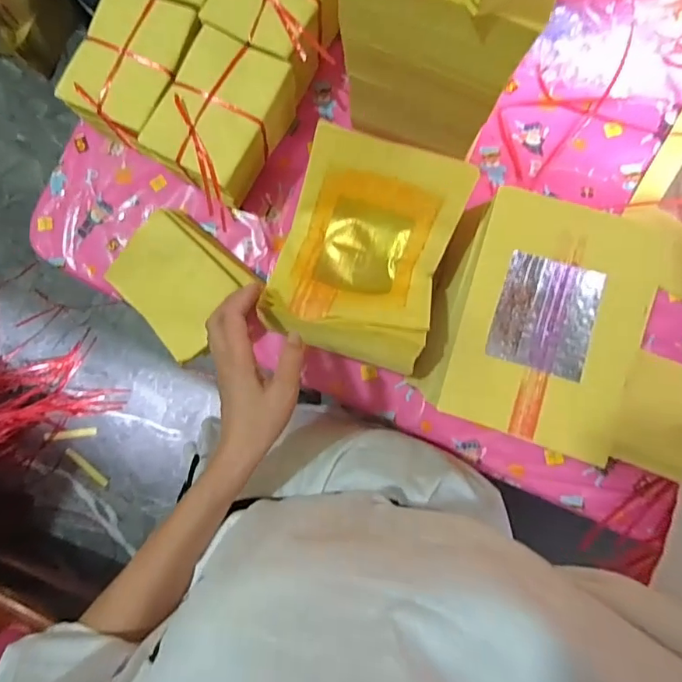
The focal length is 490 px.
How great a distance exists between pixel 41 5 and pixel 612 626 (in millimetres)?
1636

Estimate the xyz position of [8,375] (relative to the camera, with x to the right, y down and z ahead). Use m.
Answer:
(-0.952, 0.096, 1.319)

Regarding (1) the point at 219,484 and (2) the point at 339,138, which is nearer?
(1) the point at 219,484

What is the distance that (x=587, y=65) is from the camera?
2.095 ft

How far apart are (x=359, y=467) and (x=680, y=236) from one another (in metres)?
0.504

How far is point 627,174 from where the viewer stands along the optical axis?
66.1 centimetres

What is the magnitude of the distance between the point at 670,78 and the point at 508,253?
408 mm

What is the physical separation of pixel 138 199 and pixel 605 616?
0.638 m

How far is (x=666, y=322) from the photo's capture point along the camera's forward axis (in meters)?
0.658

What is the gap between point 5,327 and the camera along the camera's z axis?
1.344m

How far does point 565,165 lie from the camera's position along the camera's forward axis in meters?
0.657

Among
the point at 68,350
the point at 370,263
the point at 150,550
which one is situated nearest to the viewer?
the point at 150,550

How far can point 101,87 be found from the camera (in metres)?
0.514

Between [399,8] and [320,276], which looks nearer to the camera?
[399,8]

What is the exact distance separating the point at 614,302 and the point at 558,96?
33.7 centimetres

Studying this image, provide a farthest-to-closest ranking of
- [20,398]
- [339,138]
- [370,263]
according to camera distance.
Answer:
[20,398]
[370,263]
[339,138]

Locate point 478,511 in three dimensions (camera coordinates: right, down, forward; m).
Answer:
(0.121, 0.151, 0.487)

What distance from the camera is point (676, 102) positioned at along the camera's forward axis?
2.136 feet

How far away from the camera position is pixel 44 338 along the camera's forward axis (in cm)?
138.4

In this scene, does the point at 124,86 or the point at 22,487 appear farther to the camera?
the point at 22,487

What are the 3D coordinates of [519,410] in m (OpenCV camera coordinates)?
(0.164, 0.061, 0.493)

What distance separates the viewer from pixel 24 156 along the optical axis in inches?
51.48

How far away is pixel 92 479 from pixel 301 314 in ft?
3.920
